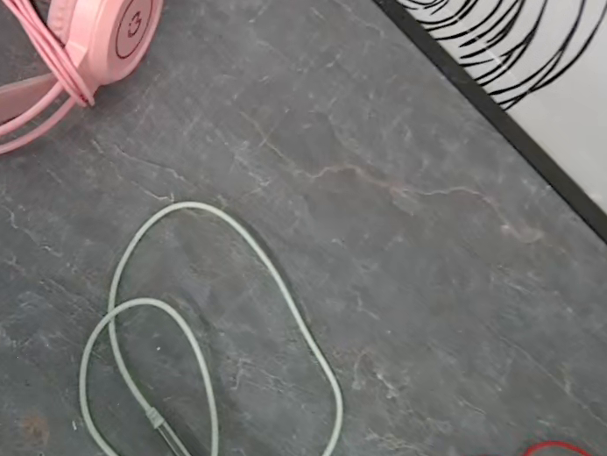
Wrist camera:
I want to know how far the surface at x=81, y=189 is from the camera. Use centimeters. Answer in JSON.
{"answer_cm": 41.7}

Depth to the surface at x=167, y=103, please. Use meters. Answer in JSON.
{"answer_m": 0.461}

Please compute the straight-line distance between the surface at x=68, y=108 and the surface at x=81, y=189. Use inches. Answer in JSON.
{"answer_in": 2.3}

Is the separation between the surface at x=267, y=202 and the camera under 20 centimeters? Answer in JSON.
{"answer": false}

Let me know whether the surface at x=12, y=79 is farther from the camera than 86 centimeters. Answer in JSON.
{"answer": false}

